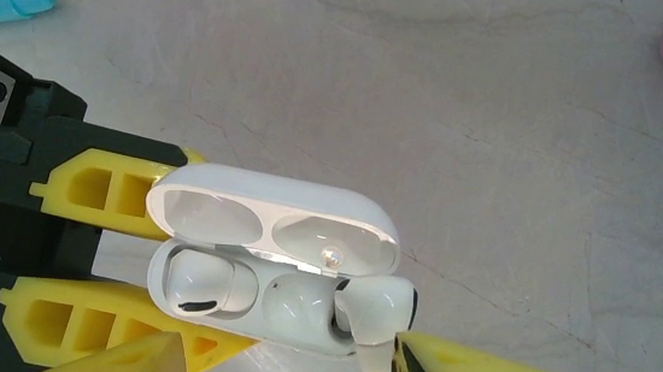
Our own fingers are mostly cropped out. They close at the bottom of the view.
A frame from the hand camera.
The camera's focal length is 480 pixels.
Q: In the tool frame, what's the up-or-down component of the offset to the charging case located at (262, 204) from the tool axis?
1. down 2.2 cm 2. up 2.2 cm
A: 2
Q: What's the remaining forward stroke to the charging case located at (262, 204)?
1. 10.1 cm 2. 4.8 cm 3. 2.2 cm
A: 3
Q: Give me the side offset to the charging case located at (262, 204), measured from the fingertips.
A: left 0.5 cm
